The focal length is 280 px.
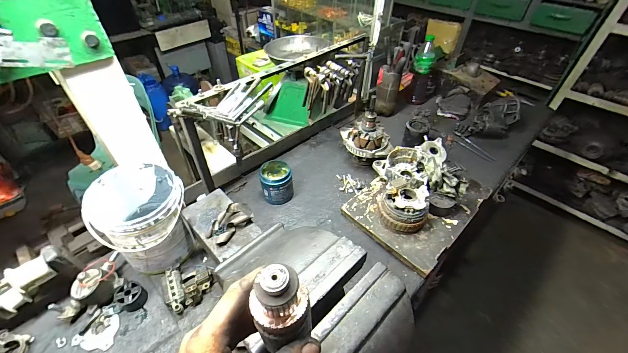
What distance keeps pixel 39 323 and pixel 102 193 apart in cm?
29.6

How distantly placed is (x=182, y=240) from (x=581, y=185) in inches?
93.25

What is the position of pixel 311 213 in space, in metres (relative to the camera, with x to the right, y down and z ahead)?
(-0.008, 0.106, 0.812)

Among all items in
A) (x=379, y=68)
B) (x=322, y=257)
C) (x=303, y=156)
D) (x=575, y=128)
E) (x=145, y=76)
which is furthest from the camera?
(x=145, y=76)

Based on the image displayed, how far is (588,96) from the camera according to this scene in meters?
1.517

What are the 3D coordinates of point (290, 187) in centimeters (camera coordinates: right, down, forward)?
(-7.0, 3.2, 84.6)

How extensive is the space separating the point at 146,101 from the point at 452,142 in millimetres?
1430

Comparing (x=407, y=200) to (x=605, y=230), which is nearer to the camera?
(x=407, y=200)

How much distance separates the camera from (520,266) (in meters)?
1.536

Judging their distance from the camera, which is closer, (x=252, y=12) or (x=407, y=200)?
(x=407, y=200)

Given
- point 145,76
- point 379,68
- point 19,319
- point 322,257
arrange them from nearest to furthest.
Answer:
1. point 322,257
2. point 19,319
3. point 379,68
4. point 145,76

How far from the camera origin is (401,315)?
0.362 meters

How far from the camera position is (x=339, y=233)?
767 mm

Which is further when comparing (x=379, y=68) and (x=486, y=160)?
(x=379, y=68)

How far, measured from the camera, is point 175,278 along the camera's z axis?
63.5 centimetres

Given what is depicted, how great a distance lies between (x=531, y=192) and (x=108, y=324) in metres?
2.472

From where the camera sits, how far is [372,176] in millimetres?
913

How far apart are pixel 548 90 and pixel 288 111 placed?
1.687 m

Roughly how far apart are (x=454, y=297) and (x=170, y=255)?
4.596ft

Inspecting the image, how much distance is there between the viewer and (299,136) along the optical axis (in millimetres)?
1033

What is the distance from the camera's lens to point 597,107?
1572 mm

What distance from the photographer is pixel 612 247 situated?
1744mm

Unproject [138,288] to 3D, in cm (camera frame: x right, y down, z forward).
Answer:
(-38.1, 24.4, 60.9)
